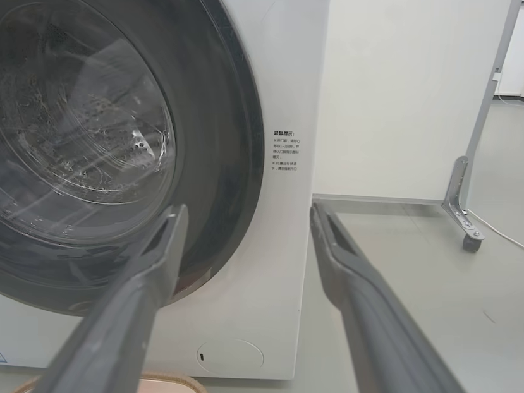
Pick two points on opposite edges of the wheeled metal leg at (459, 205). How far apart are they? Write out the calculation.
True size ≈ 26.5 cm
Edge pixels: (452, 171), (469, 251)
Size in the image = sqrt((469 - 452)^2 + (251 - 171)^2) = 82 px
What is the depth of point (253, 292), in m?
0.46
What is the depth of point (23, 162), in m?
0.43
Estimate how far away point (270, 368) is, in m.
0.56
